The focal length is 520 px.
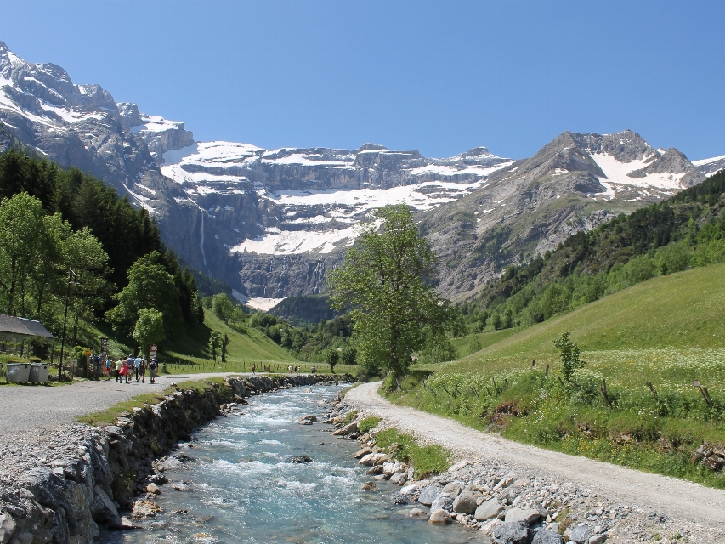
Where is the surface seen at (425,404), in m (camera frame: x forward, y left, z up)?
(39.27, -4.77, -10.04)

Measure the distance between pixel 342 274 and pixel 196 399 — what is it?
58.8 ft

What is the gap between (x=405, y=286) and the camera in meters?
50.2

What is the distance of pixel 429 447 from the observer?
24526 millimetres

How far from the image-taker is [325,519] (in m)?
17.9

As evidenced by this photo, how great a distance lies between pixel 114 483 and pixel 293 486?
24.3ft

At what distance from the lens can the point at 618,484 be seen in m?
16.8

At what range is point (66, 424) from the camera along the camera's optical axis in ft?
64.4

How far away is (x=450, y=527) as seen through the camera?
56.0ft

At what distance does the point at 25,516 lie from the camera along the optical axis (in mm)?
10292

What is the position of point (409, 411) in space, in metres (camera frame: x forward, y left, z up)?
(38.36, -3.47, -10.37)

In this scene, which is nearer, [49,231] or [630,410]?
[630,410]

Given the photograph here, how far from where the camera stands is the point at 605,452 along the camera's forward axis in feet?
67.8

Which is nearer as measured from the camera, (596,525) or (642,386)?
(596,525)

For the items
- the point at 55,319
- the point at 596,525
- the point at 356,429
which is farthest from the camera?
the point at 55,319

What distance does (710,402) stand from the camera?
18863mm

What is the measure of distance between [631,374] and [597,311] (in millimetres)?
45379

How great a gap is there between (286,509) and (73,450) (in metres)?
7.56

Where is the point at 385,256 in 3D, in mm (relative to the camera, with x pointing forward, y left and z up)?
(50166, -2227, 1510)

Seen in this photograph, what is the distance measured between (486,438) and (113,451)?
17106 mm

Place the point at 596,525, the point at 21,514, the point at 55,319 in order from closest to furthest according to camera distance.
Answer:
the point at 21,514 < the point at 596,525 < the point at 55,319

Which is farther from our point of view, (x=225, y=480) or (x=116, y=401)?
(x=116, y=401)

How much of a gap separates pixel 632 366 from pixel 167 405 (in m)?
29.8
